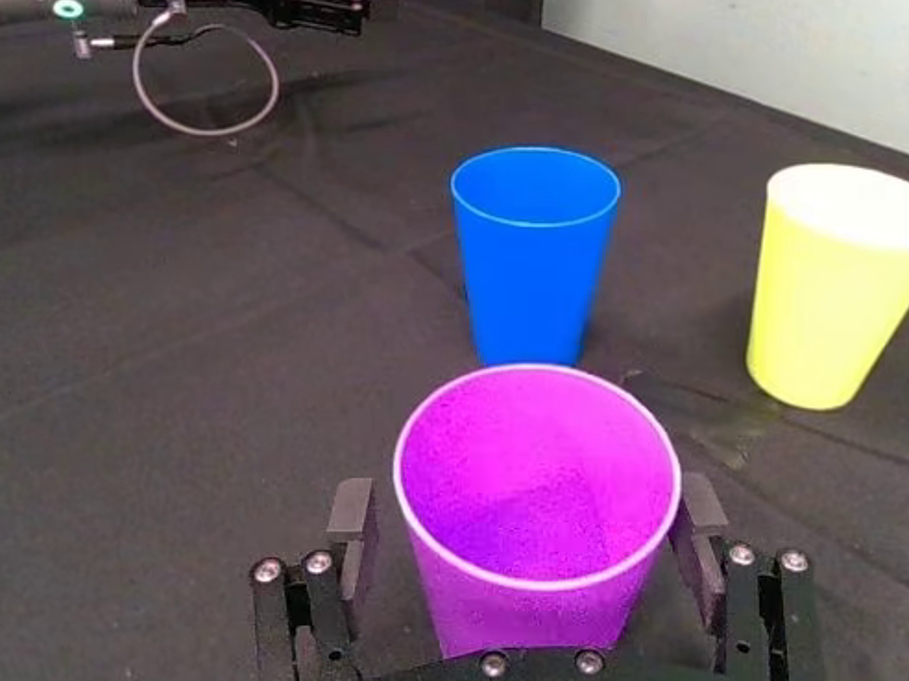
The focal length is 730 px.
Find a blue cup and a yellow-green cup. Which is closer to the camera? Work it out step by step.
Blue cup: pixel (533, 205), depth ≈ 31.1 cm
Yellow-green cup: pixel (852, 238), depth ≈ 23.7 cm
Comparison: 23.7 < 31.1
Closer to the camera: yellow-green cup
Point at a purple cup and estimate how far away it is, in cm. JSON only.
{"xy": [536, 473], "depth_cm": 19.0}
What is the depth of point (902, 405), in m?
0.292
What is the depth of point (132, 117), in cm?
53.3
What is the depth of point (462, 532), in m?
0.191
